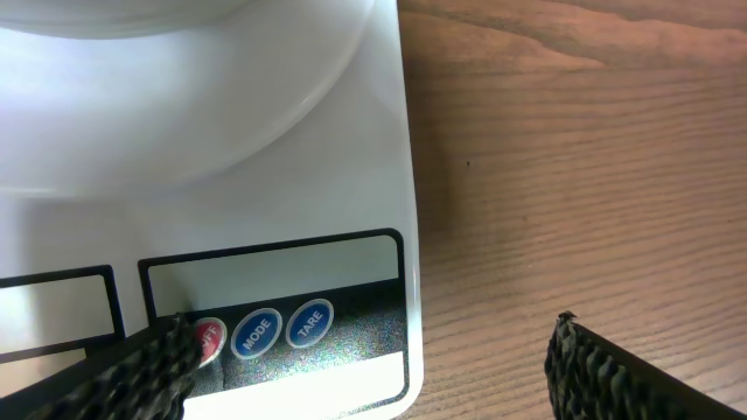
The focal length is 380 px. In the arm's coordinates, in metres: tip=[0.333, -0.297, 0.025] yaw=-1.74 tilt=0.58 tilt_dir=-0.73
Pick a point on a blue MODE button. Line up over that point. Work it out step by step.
Blue MODE button: pixel (258, 333)
Spot straight below the gripper: (355, 328)
Gap right in the picture ≈ -0.026 m
Gap up in the picture ≈ 0.001 m
Picture right, in the arm's axes = (cos(yaw), sin(yaw)) = (cos(-1.74), sin(-1.74)) = (-0.168, -0.986)
Picture up, in the arm's axes = (-sin(yaw), cos(yaw)) = (0.986, -0.168)
Move = gap right × picture right + gap up × picture up = -0.026 × (-0.168, -0.986) + 0.001 × (0.986, -0.168) = (0.005, 0.025) m
Goal = tip + move = (0.333, -0.297) + (0.005, 0.025) = (0.338, -0.272) m
Distance to move = √(0.005² + 0.025²) = 0.025 m
Lined up to begin with (within 0.02 m)? 0.025 ≥ 0.02, so no
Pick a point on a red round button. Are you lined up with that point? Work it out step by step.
Red round button: pixel (210, 338)
Spot straight below the gripper: (355, 328)
Gap right in the picture ≈ -0.039 m
Gap up in the picture ≈ 0.001 m
Picture right, in the arm's axes = (cos(yaw), sin(yaw)) = (cos(-1.74), sin(-1.74)) = (-0.168, -0.986)
Picture up, in the arm's axes = (-sin(yaw), cos(yaw)) = (0.986, -0.168)
Move = gap right × picture right + gap up × picture up = -0.039 × (-0.168, -0.986) + 0.001 × (0.986, -0.168) = (0.008, 0.038) m
Goal = tip + move = (0.333, -0.297) + (0.008, 0.038) = (0.341, -0.259) m
Distance to move = √(0.008² + 0.038²) = 0.039 m
Lined up (within 0.02 m)? 0.039 ≥ 0.02, so no
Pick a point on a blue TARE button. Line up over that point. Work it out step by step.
Blue TARE button: pixel (308, 323)
Spot straight below the gripper: (355, 328)
Gap right in the picture ≈ -0.014 m
Gap up in the picture ≈ 0.003 m
Picture right, in the arm's axes = (cos(yaw), sin(yaw)) = (cos(-1.74), sin(-1.74)) = (-0.168, -0.986)
Picture up, in the arm's axes = (-sin(yaw), cos(yaw)) = (0.986, -0.168)
Move = gap right × picture right + gap up × picture up = -0.014 × (-0.168, -0.986) + 0.003 × (0.986, -0.168) = (0.005, 0.013) m
Goal = tip + move = (0.333, -0.297) + (0.005, 0.013) = (0.338, -0.284) m
Distance to move = √(0.005² + 0.013²) = 0.014 m
Lined up to begin with (within 0.02 m)? 0.014 < 0.02, so yes
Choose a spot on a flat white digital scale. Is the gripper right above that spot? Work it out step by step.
Flat white digital scale: pixel (349, 200)
Spot straight below the gripper: (355, 328)
Gap right in the picture ≈ -0.003 m
Gap up in the picture ≈ 0.037 m
Picture right, in the arm's axes = (cos(yaw), sin(yaw)) = (cos(-1.74), sin(-1.74)) = (-0.168, -0.986)
Picture up, in the arm's axes = (-sin(yaw), cos(yaw)) = (0.986, -0.168)
Move = gap right × picture right + gap up × picture up = -0.003 × (-0.168, -0.986) + 0.037 × (0.986, -0.168) = (0.037, -0.003) m
Goal = tip + move = (0.333, -0.297) + (0.037, -0.003) = (0.370, -0.300) m
Distance to move = √(0.037² + (-0.003)²) = 0.037 m
Lined up (within 0.02 m)? 0.037 ≥ 0.02, so no
